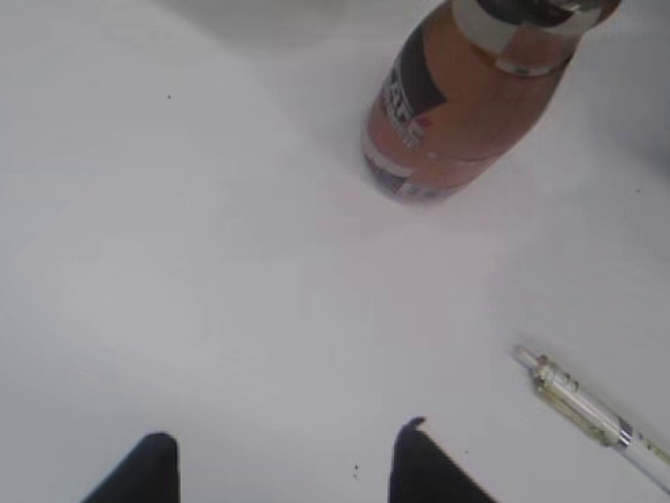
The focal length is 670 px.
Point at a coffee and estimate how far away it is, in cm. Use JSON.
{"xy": [462, 95], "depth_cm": 22.7}
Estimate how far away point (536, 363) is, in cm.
30.4
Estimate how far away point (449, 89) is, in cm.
22.8
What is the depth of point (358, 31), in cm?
32.6
